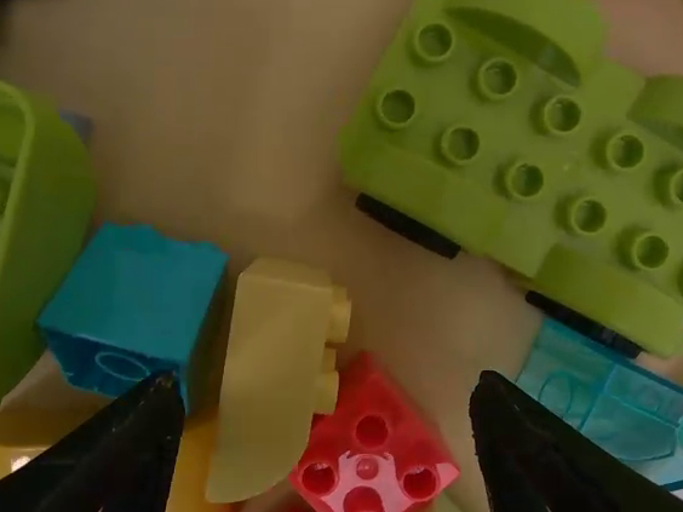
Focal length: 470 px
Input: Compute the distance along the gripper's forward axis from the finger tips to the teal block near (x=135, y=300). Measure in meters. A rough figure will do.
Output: Approximately 0.02 meters.
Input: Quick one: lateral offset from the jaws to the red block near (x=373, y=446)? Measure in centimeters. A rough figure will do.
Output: 1 centimeter right, more or less.
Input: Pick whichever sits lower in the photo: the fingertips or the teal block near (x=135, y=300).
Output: The fingertips are lower in the photo.
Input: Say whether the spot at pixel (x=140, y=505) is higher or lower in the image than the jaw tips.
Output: In the image, the spot at pixel (x=140, y=505) appears lower than the jaw tips.
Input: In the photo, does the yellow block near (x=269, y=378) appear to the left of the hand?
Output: Yes
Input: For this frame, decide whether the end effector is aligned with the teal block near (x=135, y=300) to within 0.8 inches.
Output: No
